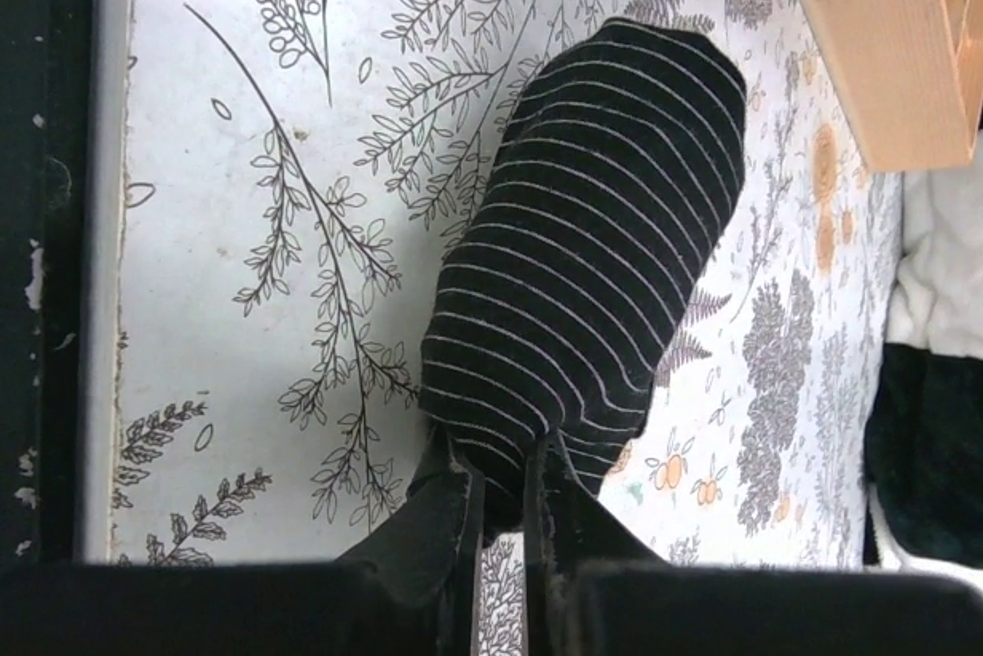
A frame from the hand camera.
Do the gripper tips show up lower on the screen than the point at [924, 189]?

Yes

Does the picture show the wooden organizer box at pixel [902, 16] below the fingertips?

No

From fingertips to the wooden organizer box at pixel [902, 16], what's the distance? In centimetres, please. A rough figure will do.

Approximately 29 cm

